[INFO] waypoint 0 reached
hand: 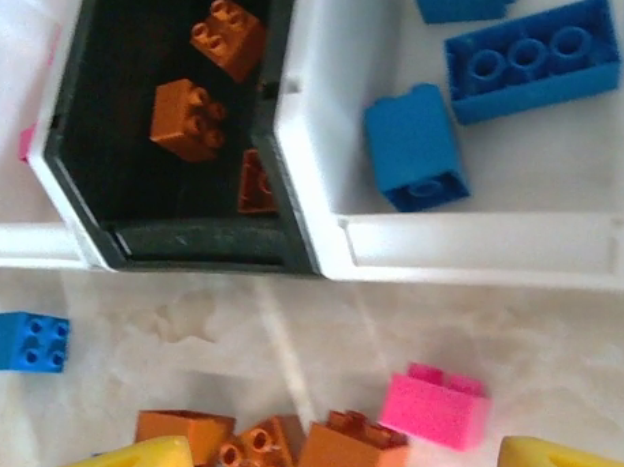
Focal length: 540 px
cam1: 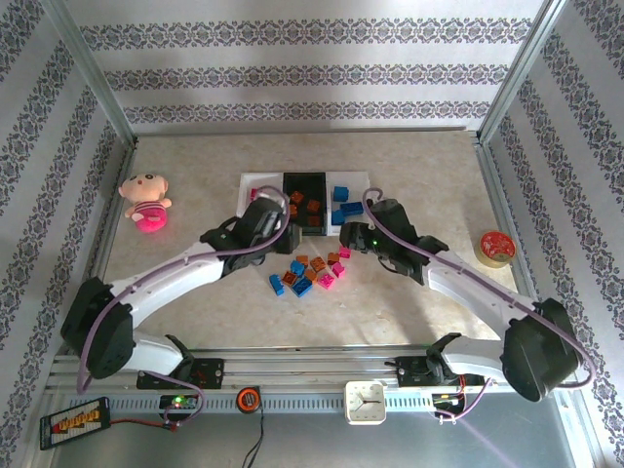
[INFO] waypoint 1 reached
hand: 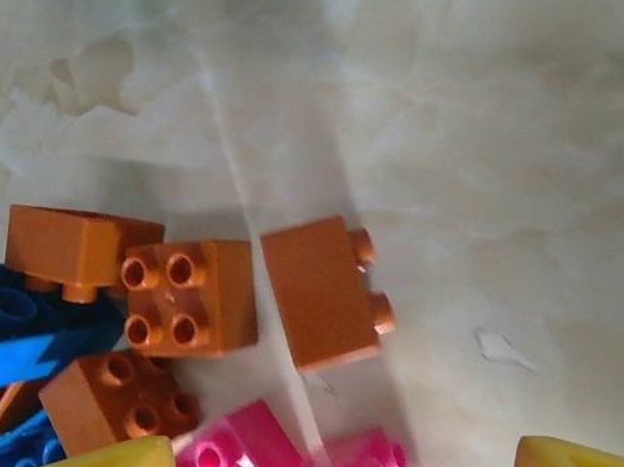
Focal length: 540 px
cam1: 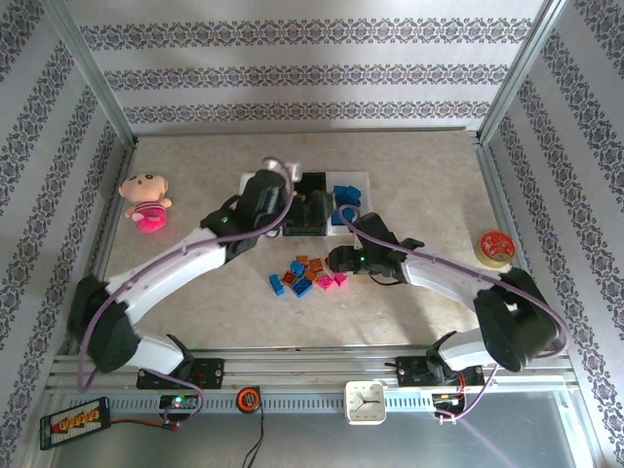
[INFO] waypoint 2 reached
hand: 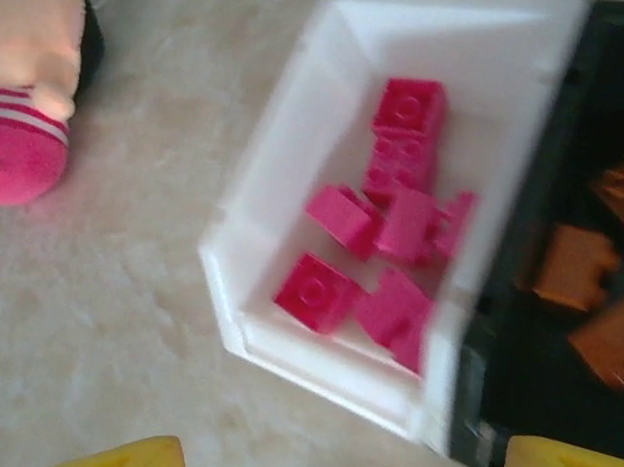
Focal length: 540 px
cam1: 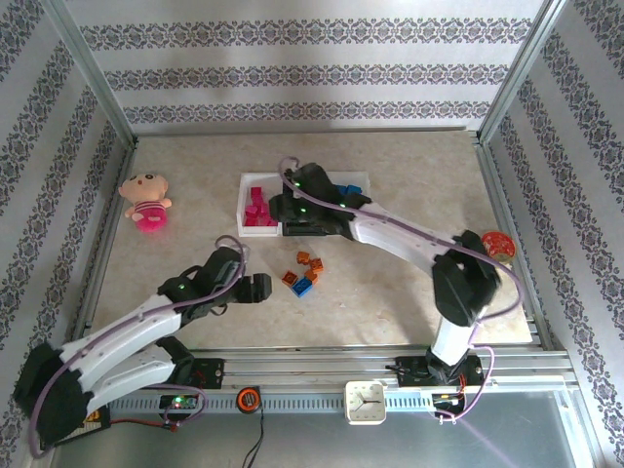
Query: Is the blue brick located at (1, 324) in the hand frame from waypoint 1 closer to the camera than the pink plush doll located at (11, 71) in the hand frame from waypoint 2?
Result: Yes
